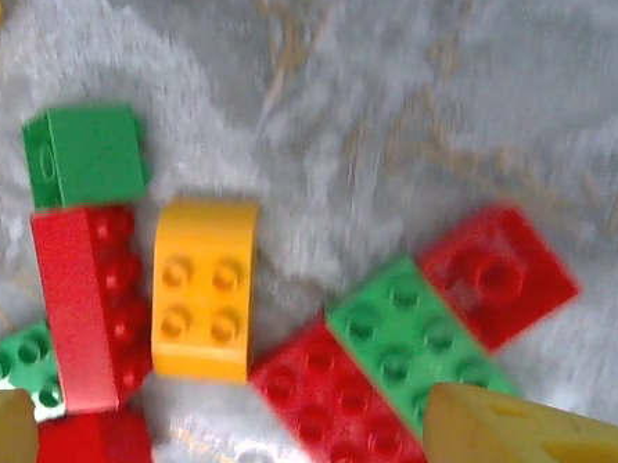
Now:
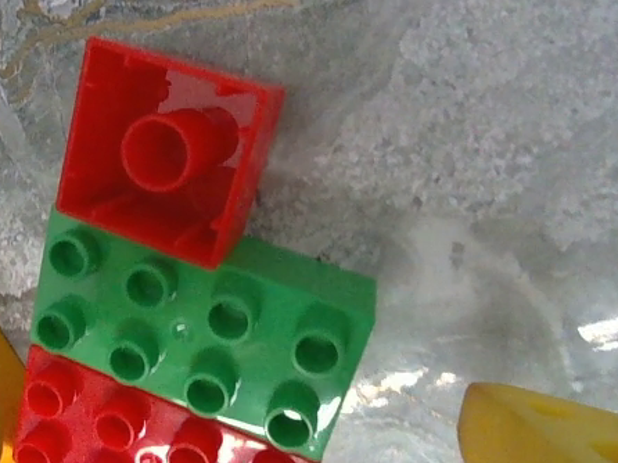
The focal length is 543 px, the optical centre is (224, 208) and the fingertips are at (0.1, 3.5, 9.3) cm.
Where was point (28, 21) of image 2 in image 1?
[426, 134]
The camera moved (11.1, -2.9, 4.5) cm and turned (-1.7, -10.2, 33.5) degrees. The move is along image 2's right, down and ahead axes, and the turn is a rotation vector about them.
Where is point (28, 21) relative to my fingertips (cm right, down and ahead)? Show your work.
In image 1: (426, 134)
Lens distortion: small
Corrected for the turn = (426, 134) rotated by (1.7, 10.2, -33.5) degrees = (453, -25)
Shift in x = 453 − 28 = 425 px
Pixels from centre = 453 − 224 = 229 px
Depth = (focal length × move right − pixels from centre × move ahead) ÷ shift = (543 × 11.1 − 229 × 4.5) ÷ 425 = (6027.3 − 1030.5) ÷ 425 = 4996.8 ÷ 425 = 11.8 cm
Right of the camera = (x − centre x) × depth ÷ focal length = (28 − 224) × 11.8 ÷ 543 = -4.3 cm
Down from the camera = (y − centre y) × depth ÷ focal length = (21 − 208) × 11.8 ÷ 543 = -4.1 cm
Offset = (right, down, depth) − fingertips = (-4.3, -4.1, 11.8) − (0.1, 3.5, 9.3) = (-4.4, -7.6, 2.5) cm
Between the fingers? no
